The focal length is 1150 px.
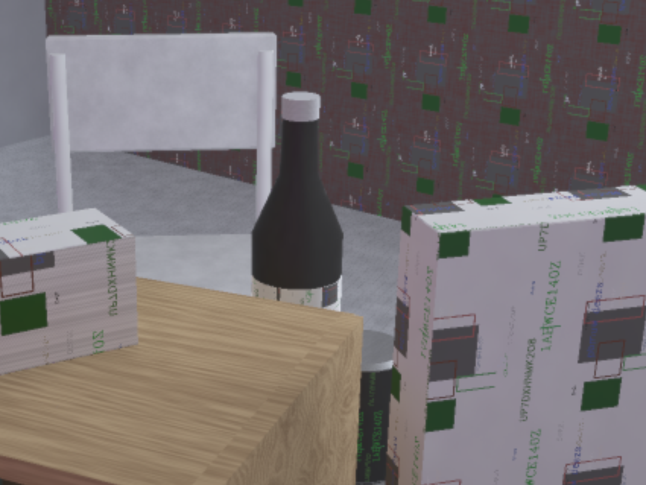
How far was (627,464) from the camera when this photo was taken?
2.619ft

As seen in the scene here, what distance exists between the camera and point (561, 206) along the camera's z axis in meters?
0.744

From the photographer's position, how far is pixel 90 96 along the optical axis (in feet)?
6.860

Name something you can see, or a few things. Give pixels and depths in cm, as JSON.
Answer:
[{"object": "box", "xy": [32, 292], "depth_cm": 71.4}]

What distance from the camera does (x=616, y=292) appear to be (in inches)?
29.37

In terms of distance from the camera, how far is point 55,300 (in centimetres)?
72.5
